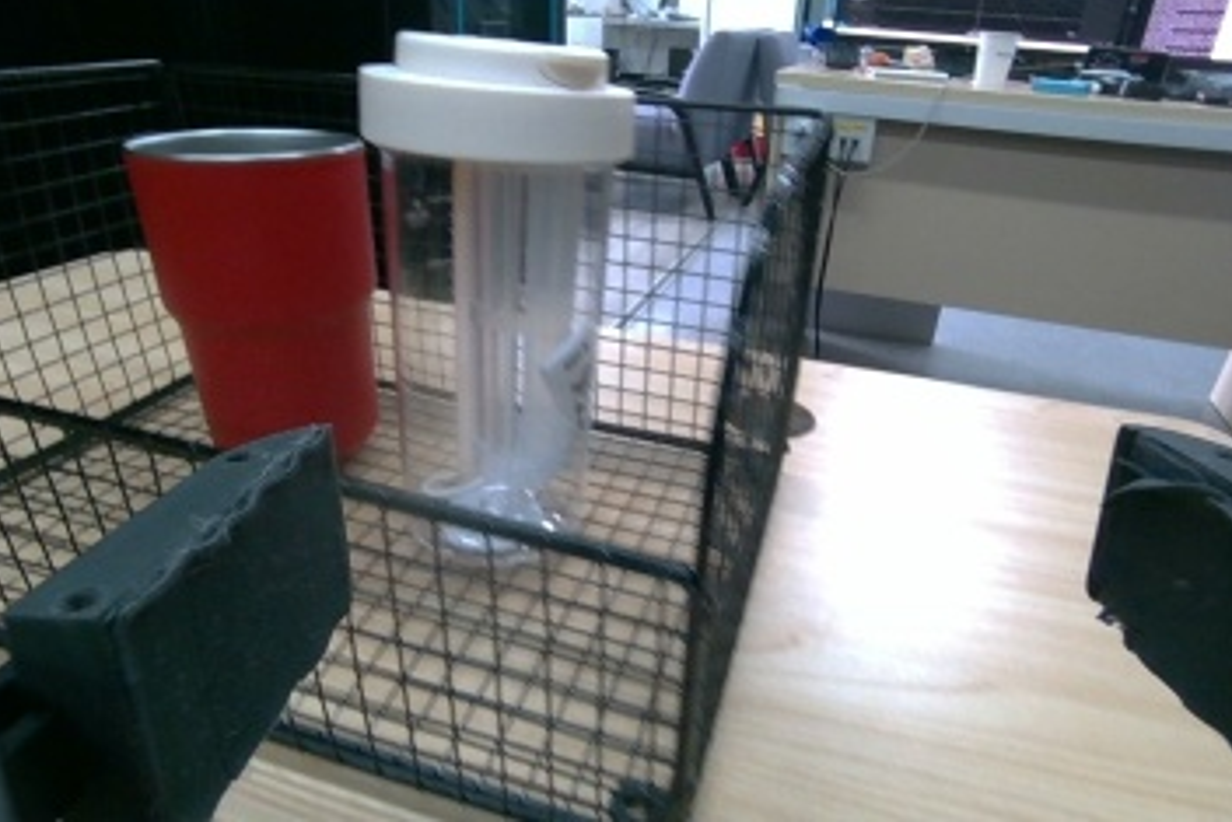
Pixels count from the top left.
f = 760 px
Hey, how wide's the lid located at (491,99)?

3.4 centimetres.

In the real world, how long is the lid located at (491,99)?

8.0 centimetres.

Find the distance between the lid located at (491,99) and the cup located at (250,194).

11.6 centimetres.

Estimate the distance from the camera to the cup located at (250,194).

26.7 centimetres.

